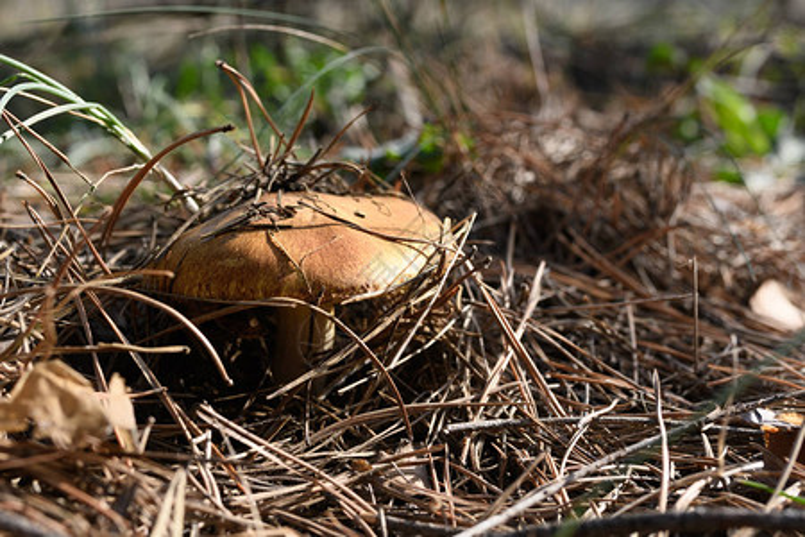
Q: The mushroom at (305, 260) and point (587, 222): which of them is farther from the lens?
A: Point (587, 222).
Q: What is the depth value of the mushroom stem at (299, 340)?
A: 270 millimeters.
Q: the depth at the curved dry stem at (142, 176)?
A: 251 millimeters.
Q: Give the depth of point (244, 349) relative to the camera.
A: 293 millimeters.
